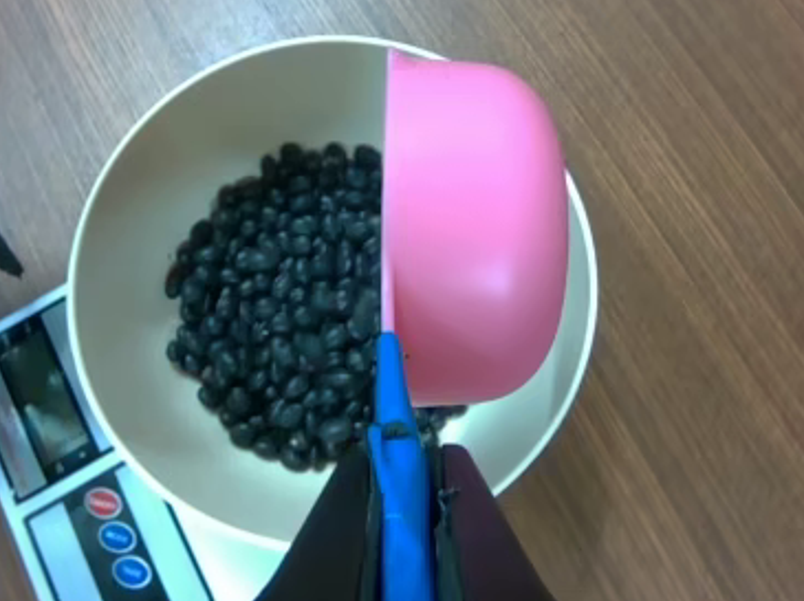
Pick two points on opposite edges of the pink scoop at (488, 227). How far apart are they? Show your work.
Physical size ≈ 3.4 cm
Edges: (384, 227), (567, 227)
Apparent size = 567 − 384 = 183 px
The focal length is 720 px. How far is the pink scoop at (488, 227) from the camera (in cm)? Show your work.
Depth = focal length × physical size ÷ apparent size = 720 × 3.4 ÷ 183 = 13.4 cm
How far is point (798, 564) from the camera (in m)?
0.30
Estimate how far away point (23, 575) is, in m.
0.29
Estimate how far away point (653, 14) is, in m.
0.38
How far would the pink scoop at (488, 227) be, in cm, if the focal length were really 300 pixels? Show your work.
Depth = focal length × physical size ÷ apparent size = 300 × 3.4 ÷ 183 = 5.6 cm
